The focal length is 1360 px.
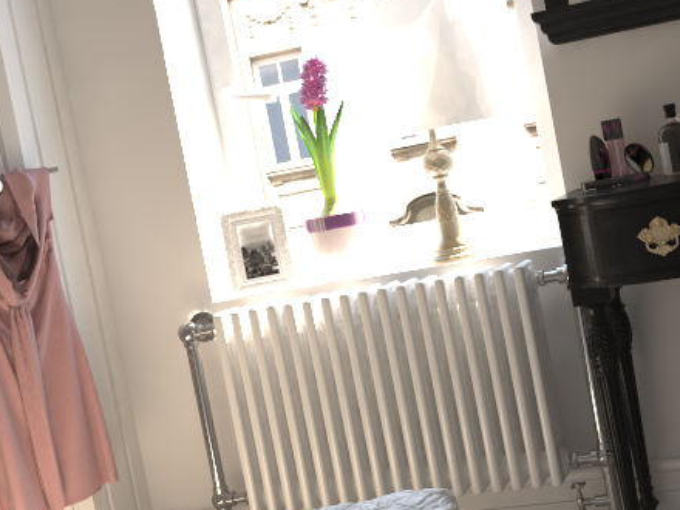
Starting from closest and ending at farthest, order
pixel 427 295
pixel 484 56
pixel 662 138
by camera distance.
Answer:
pixel 662 138, pixel 427 295, pixel 484 56

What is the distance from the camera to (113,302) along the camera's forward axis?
143 inches

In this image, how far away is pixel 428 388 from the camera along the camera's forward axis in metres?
3.26

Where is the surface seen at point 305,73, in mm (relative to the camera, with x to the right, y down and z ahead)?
(-88, -462, 3464)

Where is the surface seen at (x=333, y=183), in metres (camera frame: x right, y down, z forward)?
(-0.02, -0.18, 3.49)

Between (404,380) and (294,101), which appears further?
(294,101)

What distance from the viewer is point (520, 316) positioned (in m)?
3.24

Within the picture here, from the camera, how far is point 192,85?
3627 mm

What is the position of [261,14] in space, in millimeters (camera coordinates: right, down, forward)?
(-209, -646, 3667)

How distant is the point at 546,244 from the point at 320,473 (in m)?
0.79

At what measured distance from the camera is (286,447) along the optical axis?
11.1ft

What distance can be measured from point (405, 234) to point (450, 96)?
19.6 inches

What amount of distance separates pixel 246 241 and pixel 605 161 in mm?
984

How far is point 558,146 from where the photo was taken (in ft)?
10.5

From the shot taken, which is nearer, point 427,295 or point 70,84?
point 427,295

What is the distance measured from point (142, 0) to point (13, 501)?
1.29 m

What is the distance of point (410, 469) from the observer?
10.7ft

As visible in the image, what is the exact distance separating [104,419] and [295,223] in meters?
0.75

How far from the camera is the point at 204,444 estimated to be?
3.59m

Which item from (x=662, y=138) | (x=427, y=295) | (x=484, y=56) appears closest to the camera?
(x=662, y=138)

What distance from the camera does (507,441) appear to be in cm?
316

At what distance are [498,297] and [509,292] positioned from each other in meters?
0.03

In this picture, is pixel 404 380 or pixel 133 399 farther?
pixel 133 399
